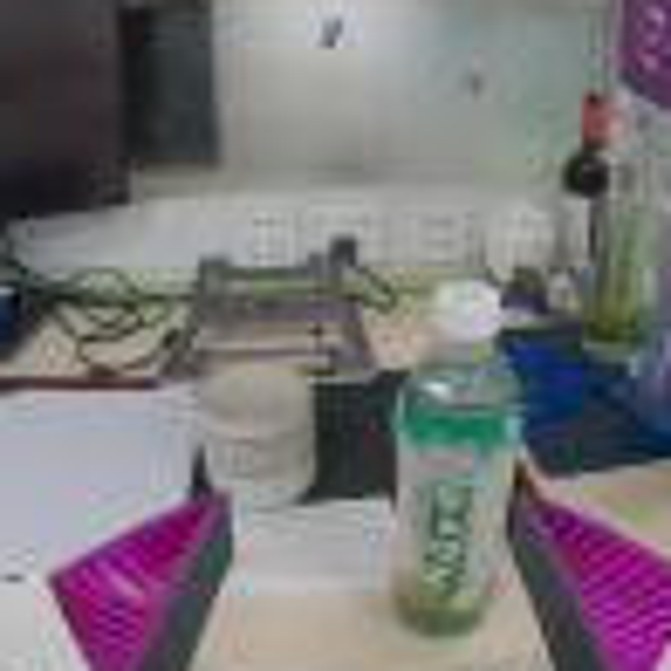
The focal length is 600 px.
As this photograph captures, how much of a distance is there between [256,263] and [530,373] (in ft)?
1.277

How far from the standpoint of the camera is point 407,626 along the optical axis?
0.324 m

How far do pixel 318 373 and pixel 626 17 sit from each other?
0.475 m

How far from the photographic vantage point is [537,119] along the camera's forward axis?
2.499ft

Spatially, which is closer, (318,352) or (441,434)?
(441,434)

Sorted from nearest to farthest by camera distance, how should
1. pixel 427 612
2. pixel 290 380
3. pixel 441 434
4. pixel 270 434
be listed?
pixel 441 434
pixel 427 612
pixel 270 434
pixel 290 380

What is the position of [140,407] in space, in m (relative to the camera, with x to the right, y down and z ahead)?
(-0.192, 0.074, 0.569)

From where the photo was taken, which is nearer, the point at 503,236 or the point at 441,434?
the point at 441,434

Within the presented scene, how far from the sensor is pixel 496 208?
28.29 inches

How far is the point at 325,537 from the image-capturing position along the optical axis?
0.412 metres

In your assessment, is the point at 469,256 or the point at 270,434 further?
the point at 469,256

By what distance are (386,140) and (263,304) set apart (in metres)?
0.282

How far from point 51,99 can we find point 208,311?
12.98 inches

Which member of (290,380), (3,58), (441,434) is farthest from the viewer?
(3,58)

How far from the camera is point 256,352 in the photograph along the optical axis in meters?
0.673

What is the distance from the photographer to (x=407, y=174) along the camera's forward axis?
31.21 inches

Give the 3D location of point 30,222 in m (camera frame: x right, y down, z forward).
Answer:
(-0.439, -0.150, 0.769)

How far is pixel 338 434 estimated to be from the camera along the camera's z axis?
20.97 inches

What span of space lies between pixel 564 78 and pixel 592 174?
0.158 meters

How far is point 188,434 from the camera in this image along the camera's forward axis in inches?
20.71

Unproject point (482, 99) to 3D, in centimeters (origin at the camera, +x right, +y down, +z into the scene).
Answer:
(19.9, -31.7, 74.9)

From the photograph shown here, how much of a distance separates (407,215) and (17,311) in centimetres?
55.9

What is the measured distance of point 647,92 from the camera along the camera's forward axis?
0.466m
